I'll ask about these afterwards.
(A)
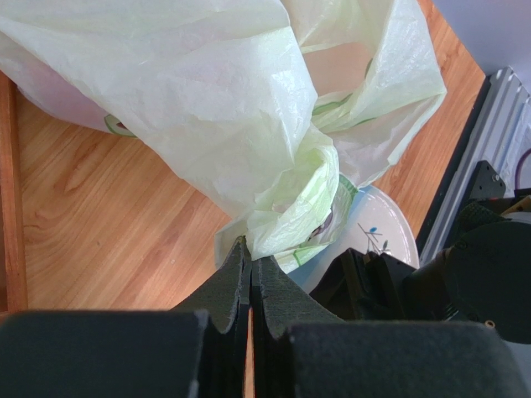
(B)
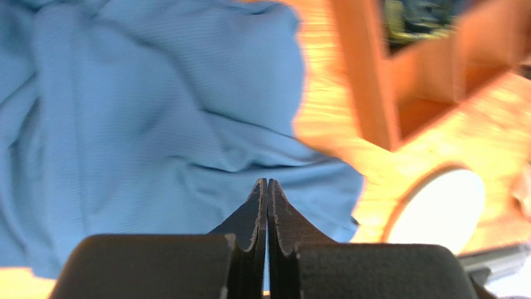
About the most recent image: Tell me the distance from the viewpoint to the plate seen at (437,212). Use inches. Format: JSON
{"answer_in": 16.2}

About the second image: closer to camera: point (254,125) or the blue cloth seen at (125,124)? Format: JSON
{"answer": "blue cloth seen at (125,124)"}

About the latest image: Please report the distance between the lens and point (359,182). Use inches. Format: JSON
{"answer_in": 10.5}

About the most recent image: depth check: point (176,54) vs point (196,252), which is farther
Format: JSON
{"answer": "point (176,54)"}

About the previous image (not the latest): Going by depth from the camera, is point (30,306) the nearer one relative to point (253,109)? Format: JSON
{"answer": false}

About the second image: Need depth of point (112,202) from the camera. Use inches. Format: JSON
{"answer_in": 6.7}

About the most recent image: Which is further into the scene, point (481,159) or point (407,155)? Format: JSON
{"answer": "point (481,159)"}

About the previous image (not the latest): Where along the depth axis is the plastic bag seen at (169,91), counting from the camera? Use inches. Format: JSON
{"answer_in": 5.5}

